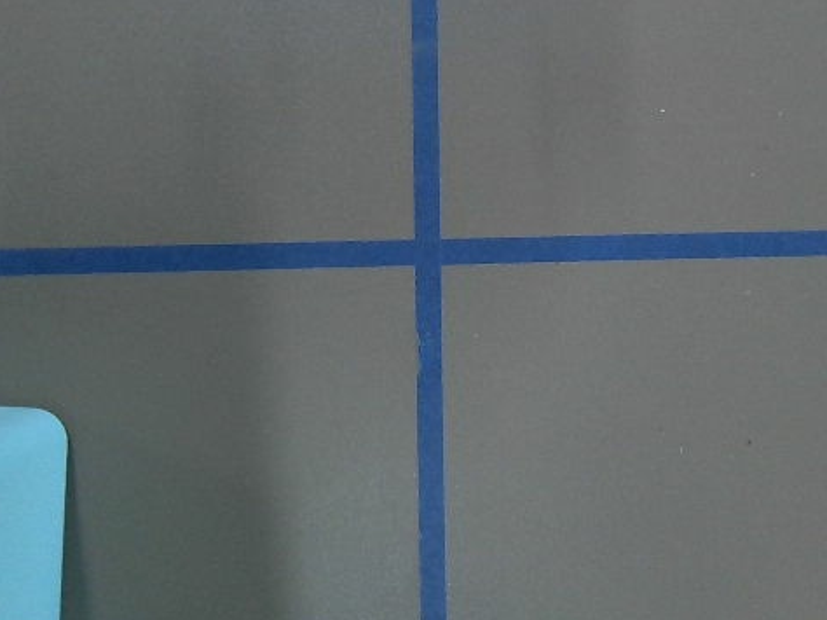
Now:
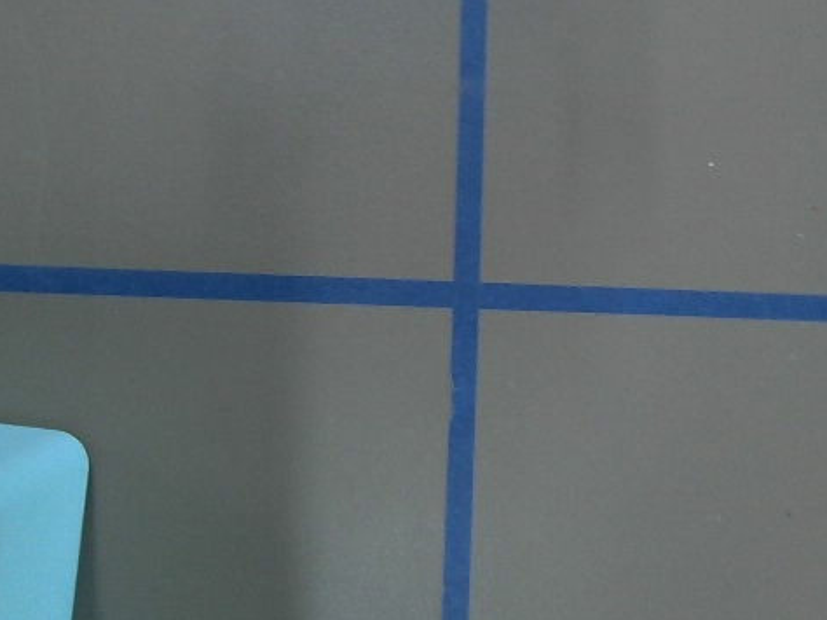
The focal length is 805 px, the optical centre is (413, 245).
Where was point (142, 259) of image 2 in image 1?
[109, 236]
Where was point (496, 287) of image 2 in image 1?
[457, 243]
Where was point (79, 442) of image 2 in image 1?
[56, 419]
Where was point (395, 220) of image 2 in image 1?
[352, 184]
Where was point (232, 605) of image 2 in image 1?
[219, 562]
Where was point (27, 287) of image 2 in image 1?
[0, 269]
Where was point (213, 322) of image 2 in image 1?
[182, 292]
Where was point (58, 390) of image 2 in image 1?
[37, 366]
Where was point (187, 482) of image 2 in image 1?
[167, 448]
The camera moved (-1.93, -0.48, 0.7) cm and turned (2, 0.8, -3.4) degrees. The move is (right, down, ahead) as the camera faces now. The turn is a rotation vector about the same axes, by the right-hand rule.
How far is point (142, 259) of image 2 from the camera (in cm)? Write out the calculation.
Match in image 1: (109, 236)
Lens distortion: small
Corrected for the turn = (109, 236) rotated by (-2, -0.8, 3.4) degrees = (96, 246)
Parallax in x = 96 - 142 = -46 px
Pixels from centre = 96 - 413 = -317 px
Depth = (focal length · move right - pixels from centre · move ahead) / parallax = (805 · (-1.93) - (-317) · 0.7) / (-46) = (-1553.65 - (-221.9)) / (-46) = -1331.75 / (-46) = 29.0 cm
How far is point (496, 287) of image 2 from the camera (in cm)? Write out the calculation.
Match in image 1: (457, 243)
Lens distortion: small
Corrected for the turn = (457, 243) rotated by (-2, -0.8, 3.4) degrees = (445, 273)
Parallax in x = 445 - 496 = -51 px
Pixels from centre = 445 - 413 = 32 px
Depth = (focal length · move right - pixels from centre · move ahead) / parallax = (805 · (-1.93) - 32 · 0.7) / (-51) = (-1553.65 - 22.4) / (-51) = -1576.05 / (-51) = 30.9 cm
